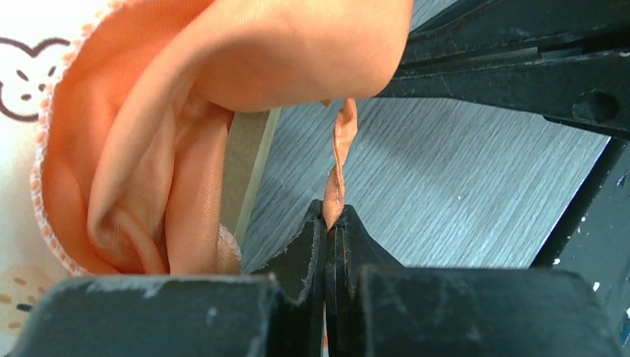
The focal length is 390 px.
The picture puts the spot at <473, 84> at a depth of 10.9 cm.
The camera sees the spot at <454, 118> at a depth of 22.2 cm.
From the look of it, the spot at <106, 99> is 7.9 cm from the camera.
In this image, the depth of the spot at <38, 20> is roughly 7.6 cm.
The actual distance between the spot at <454, 118> and the spot at <106, 99> is close to 18.8 cm.
Ranking the spot at <420, 46> and the spot at <102, 250> by depth, the farther comes out as the spot at <420, 46>.
The spot at <68, 244> is at a depth of 8.0 cm.
The actual distance between the spot at <68, 244> and the spot at <473, 84> is close to 10.6 cm.
